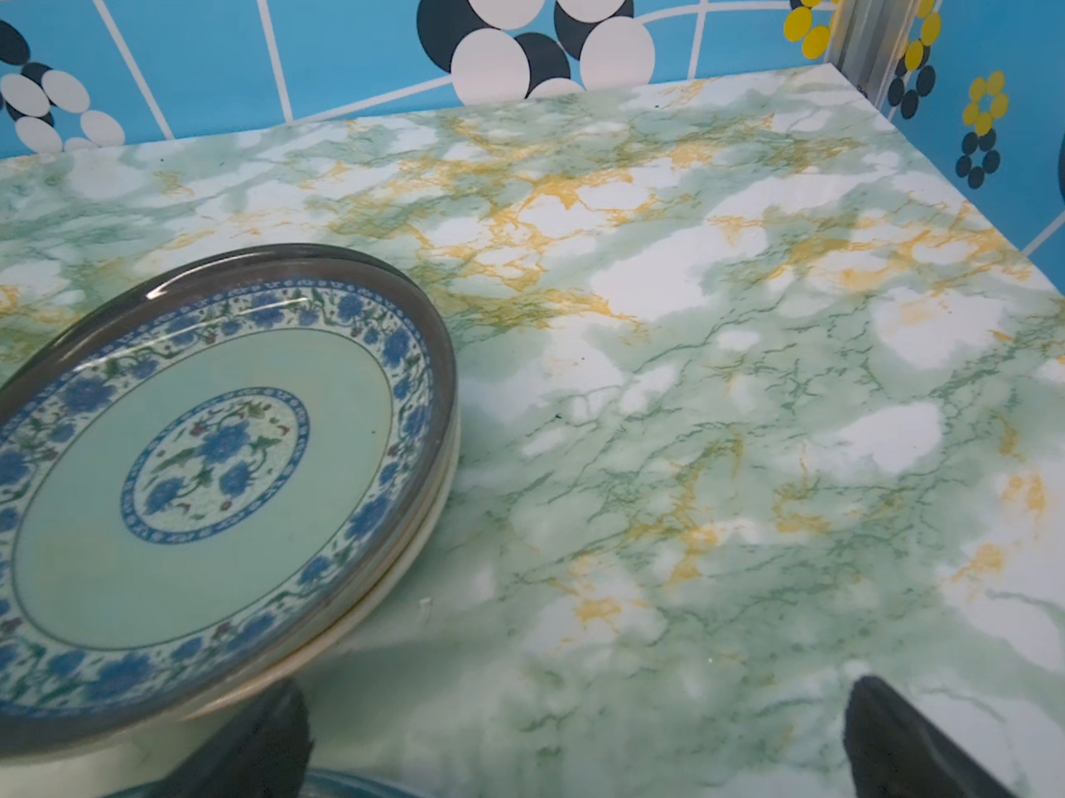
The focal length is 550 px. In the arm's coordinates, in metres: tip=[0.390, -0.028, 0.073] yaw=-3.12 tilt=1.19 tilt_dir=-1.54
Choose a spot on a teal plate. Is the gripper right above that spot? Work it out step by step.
Teal plate: at (179, 492)
Spot straight below the gripper: (575, 773)
Gap right in the image ≈ -0.122 m
Gap up in the image ≈ 0.069 m
Image right, in the arm's axes = (cos(yaw), sin(yaw)) = (cos(-3.12), sin(-3.12)) = (-1.000, -0.022)
Image up, in the arm's axes = (-sin(yaw), cos(yaw)) = (0.022, -1.000)
Move = gap right × image right + gap up × image up = -0.122 × (-1.000, -0.022) + 0.069 × (0.022, -1.000) = (0.124, -0.066) m
Target = tip + move = (0.390, -0.028) + (0.124, -0.066) = (0.514, -0.094) m
Length of the move = √(0.124² + (-0.066)²) = 0.140 m
Lined up (within 0.02 m)? 0.140 ≥ 0.02, so no
